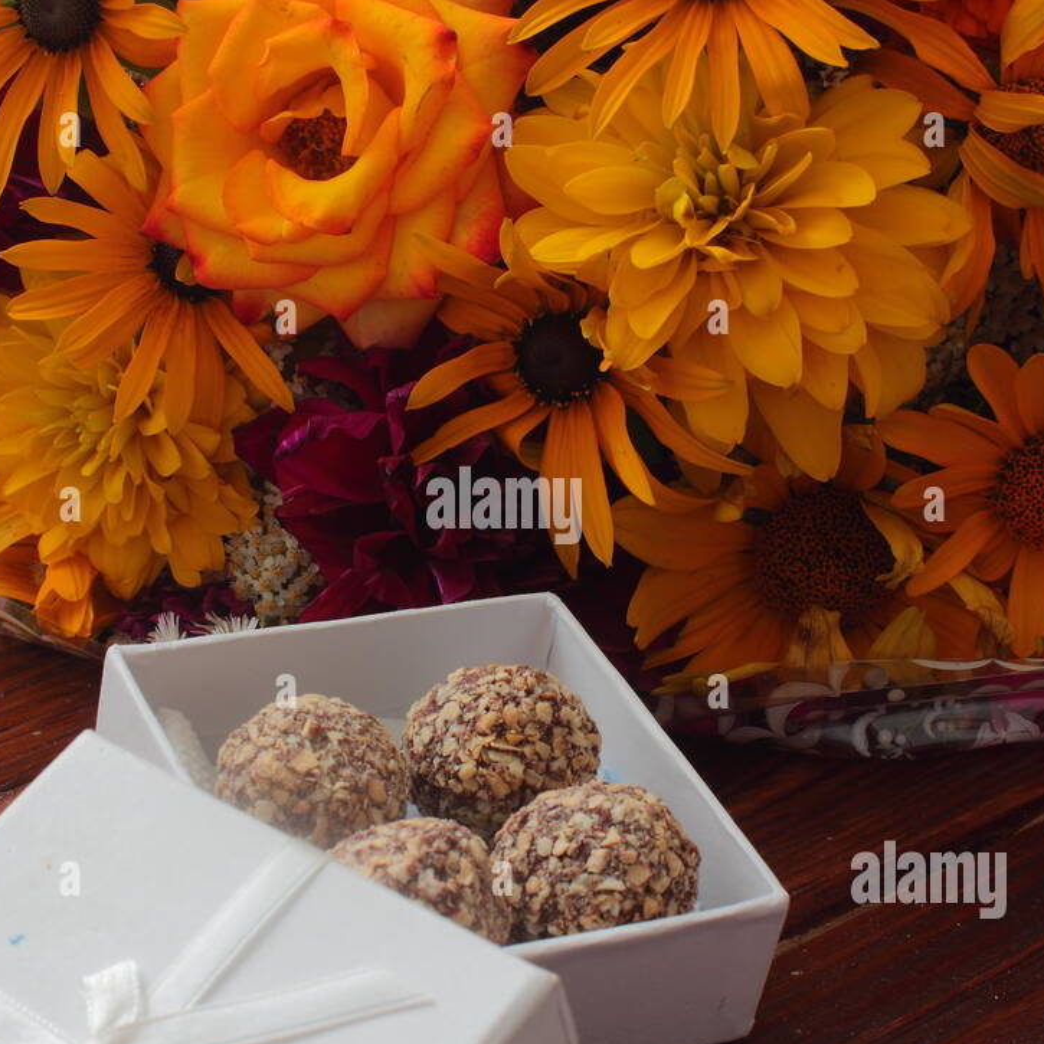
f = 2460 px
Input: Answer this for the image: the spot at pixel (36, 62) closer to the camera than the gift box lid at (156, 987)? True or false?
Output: false
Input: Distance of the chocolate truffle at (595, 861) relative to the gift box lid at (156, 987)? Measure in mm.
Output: 64 mm
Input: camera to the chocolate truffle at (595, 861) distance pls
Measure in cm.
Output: 35.0 cm
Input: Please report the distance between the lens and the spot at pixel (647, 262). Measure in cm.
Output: 37.2 cm
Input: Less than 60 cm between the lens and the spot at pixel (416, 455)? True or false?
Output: true
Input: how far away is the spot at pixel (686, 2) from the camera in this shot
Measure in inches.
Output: 14.8 in
